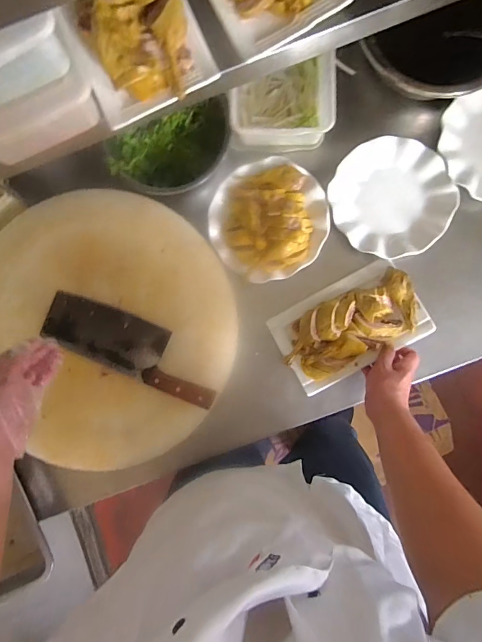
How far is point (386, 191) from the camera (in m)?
0.692
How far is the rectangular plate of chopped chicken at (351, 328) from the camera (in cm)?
69.0
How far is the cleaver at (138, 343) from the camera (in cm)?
66.2
